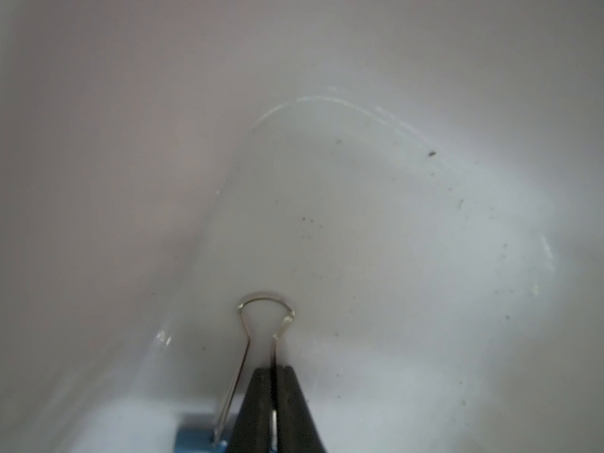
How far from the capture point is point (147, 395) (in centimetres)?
8.1

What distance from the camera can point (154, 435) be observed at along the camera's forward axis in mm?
84

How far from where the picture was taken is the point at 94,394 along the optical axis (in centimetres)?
7.9

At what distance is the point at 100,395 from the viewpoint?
0.261ft

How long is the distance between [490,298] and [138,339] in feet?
0.419

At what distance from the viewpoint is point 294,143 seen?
0.079 m

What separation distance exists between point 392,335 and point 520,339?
5.5cm

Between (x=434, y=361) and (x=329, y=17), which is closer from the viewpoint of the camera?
(x=329, y=17)

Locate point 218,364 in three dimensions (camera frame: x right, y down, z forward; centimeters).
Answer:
(-3.0, 4.6, 8.6)

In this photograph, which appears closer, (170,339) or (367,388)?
(170,339)

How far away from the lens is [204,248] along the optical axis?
0.078 meters

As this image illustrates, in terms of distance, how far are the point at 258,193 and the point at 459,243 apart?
0.072 metres

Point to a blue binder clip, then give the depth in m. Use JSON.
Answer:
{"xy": [192, 436], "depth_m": 0.088}

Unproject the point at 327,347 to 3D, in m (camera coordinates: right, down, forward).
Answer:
(0.009, 0.042, 0.094)

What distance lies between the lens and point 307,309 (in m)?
0.089

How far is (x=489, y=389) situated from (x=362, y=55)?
5.17 inches

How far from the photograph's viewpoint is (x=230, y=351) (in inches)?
3.39

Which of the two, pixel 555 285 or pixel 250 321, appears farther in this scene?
pixel 555 285
